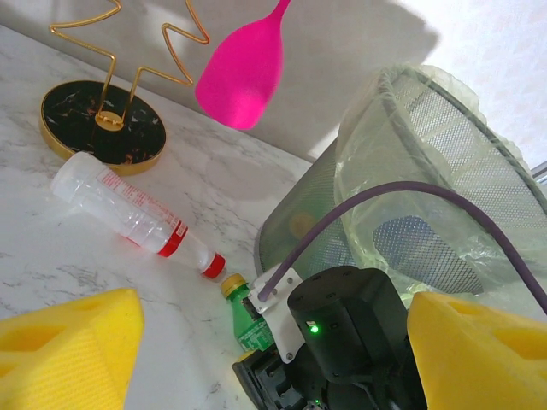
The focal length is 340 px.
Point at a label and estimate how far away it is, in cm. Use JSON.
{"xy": [257, 337], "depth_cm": 36.8}
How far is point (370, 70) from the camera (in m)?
0.559
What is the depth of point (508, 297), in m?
0.266
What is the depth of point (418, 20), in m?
0.496
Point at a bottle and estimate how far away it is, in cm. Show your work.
Pixel: (84, 181)
Endpoints: (61, 167), (223, 266)
Size in the image = sqrt((223 - 61)^2 + (266 - 167)^2) = 190 px
True size ≈ 20.4 cm
Distance = focal length * true size / size in the image = 340 * 20.4 / 190 = 36.5 cm
